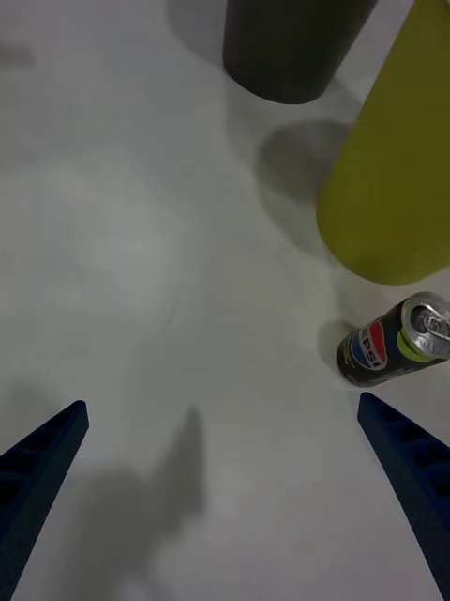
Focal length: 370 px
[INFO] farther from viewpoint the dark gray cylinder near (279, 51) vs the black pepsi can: the dark gray cylinder
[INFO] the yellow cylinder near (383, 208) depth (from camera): 32.1 cm
